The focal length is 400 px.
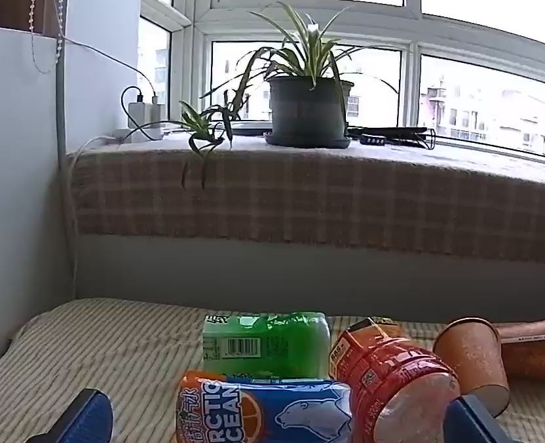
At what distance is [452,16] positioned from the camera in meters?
1.17

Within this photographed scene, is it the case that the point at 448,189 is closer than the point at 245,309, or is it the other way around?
the point at 448,189

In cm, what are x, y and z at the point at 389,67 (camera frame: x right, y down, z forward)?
(38.5, -52.5, 125.1)

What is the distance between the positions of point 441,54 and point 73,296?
1.27m

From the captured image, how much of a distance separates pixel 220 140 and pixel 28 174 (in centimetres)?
28.5

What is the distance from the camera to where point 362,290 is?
1.929ft

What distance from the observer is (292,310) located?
60.4 cm

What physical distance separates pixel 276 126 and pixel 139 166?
0.24 meters

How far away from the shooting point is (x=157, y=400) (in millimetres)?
331

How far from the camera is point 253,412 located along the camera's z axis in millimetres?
251

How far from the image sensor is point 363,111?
1.31m

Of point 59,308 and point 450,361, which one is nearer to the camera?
point 450,361

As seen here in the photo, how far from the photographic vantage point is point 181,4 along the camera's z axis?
1157mm

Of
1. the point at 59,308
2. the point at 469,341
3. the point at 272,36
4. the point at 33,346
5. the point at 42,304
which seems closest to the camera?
the point at 469,341

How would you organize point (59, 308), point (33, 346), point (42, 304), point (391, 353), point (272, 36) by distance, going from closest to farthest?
1. point (391, 353)
2. point (33, 346)
3. point (59, 308)
4. point (42, 304)
5. point (272, 36)

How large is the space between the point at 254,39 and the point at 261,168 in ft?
2.81

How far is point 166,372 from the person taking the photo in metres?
0.37

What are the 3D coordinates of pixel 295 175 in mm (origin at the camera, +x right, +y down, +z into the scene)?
(31, -64, 565)

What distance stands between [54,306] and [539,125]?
1568 mm

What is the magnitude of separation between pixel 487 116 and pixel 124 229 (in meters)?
1.24

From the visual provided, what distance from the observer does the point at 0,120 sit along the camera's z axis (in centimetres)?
43.8

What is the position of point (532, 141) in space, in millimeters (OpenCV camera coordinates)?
(947, -331, 1251)

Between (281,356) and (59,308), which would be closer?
(281,356)
